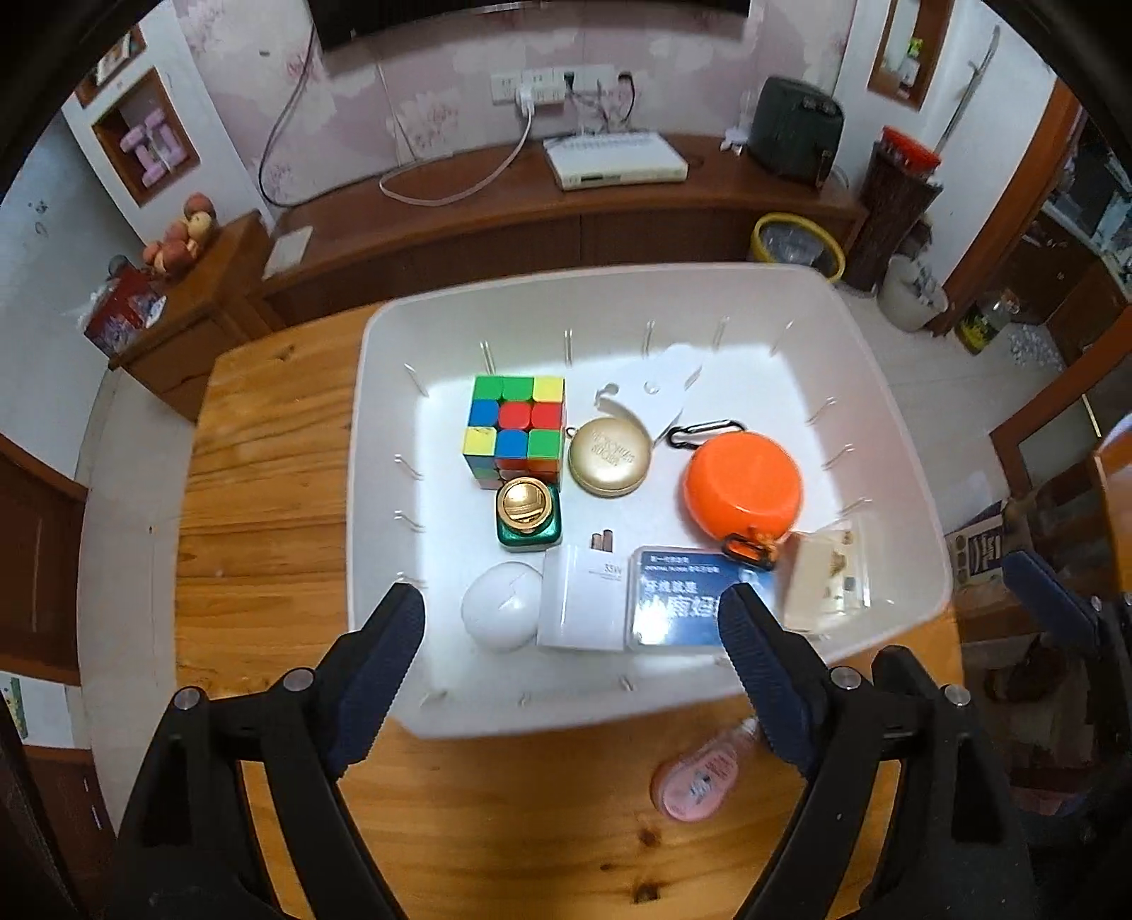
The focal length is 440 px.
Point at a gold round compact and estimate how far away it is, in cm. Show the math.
Pixel: (607, 457)
Edges: (599, 496), (619, 418)
Span in pixels = sqrt((619 - 599)^2 + (496 - 418)^2) = 81 px
True span ≈ 5.3 cm
Distance from the camera = focal length * true span / span in pixels = 440 * 5.3 / 81 = 28.8 cm
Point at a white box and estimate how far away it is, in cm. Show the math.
Pixel: (584, 602)
Edges: (580, 649), (590, 545)
Span in pixels = sqrt((590 - 580)^2 + (649 - 545)^2) = 104 px
True span ≈ 5.6 cm
Distance from the camera = focal length * true span / span in pixels = 440 * 5.6 / 104 = 23.7 cm
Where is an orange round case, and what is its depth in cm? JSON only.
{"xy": [743, 485], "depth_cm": 23.2}
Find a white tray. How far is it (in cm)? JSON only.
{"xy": [397, 369], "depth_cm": 26.6}
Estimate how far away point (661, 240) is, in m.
0.981
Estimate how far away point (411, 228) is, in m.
0.826
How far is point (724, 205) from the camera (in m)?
0.869
